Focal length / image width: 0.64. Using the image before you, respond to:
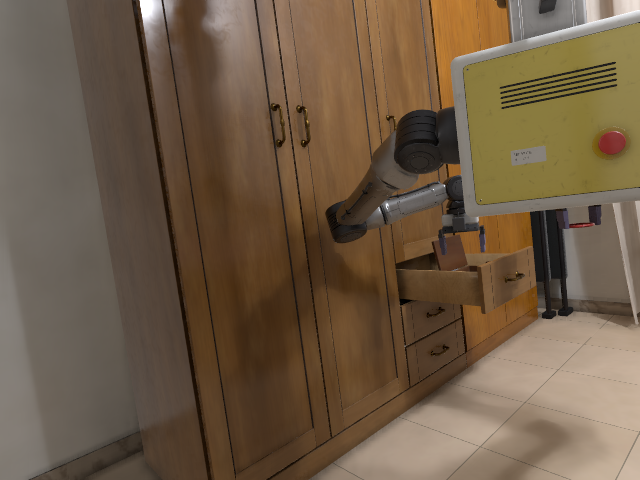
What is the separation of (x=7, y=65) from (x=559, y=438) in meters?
2.025

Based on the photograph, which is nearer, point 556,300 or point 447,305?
point 447,305

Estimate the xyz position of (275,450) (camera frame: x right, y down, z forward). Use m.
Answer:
(-0.122, 0.575, 1.131)

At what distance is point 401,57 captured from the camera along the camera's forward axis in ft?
5.101

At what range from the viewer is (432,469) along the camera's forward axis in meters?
1.184

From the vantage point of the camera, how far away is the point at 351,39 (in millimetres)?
1376

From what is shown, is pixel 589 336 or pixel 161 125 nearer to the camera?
pixel 161 125

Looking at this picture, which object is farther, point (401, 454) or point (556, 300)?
point (556, 300)

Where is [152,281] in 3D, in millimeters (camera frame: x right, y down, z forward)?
(-444, 110, 1098)

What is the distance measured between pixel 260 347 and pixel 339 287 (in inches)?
12.94

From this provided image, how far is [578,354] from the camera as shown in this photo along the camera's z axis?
181.1 cm

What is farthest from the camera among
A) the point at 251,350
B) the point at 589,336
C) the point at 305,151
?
the point at 589,336

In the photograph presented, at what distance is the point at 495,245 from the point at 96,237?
1719mm

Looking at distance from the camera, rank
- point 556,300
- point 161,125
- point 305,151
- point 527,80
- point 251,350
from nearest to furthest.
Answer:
point 527,80 < point 161,125 < point 251,350 < point 305,151 < point 556,300

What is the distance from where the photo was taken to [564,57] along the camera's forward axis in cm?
62.7

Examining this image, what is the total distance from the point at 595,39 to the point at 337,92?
817mm

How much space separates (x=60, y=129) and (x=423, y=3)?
1422 mm

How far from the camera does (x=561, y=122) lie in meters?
0.639

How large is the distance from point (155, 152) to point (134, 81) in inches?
7.40

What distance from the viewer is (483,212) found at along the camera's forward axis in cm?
70.5

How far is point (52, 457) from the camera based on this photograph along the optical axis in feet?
4.318

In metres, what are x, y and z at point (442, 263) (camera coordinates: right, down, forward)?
(0.447, 0.086, 1.511)

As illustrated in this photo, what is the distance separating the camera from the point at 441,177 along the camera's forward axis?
5.600ft
